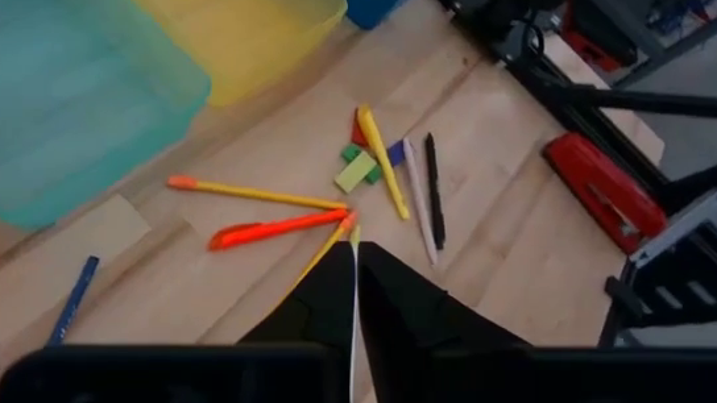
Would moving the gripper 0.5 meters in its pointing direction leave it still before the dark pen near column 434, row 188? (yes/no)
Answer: No
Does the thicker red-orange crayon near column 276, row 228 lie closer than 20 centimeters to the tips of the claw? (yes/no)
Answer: No
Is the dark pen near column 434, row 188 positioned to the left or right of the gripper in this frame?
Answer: Right
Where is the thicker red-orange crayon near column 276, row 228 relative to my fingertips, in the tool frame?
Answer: Left 0.052 meters, down 0.111 meters, forward 0.259 meters
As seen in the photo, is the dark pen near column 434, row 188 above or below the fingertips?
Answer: Above
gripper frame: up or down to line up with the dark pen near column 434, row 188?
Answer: Down
